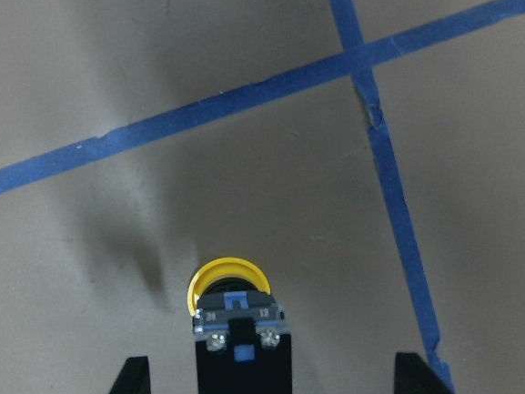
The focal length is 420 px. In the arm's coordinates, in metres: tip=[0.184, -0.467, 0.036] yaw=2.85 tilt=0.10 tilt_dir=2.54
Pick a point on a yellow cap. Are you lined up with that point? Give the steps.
Yellow cap: pixel (218, 269)
Spot straight below the gripper: (269, 365)
Offset right in the image: about -0.016 m
Offset up in the image: about 0.026 m
Image right, in the arm's axes = (cos(yaw), sin(yaw)) = (cos(2.85), sin(2.85)) = (-0.958, 0.287)
Image up, in the arm's axes = (-sin(yaw), cos(yaw)) = (-0.287, -0.958)
Move = offset right * image right + offset up * image up = -0.016 * (-0.958, 0.287) + 0.026 * (-0.287, -0.958) = (0.008, -0.029) m
Target = tip + move = (0.184, -0.467) + (0.008, -0.029) = (0.192, -0.496) m
Distance to move = sqrt(0.008^2 + (-0.029)^2) = 0.030 m
Lined up (within 0.02 m)? 0.030 >= 0.02, so no
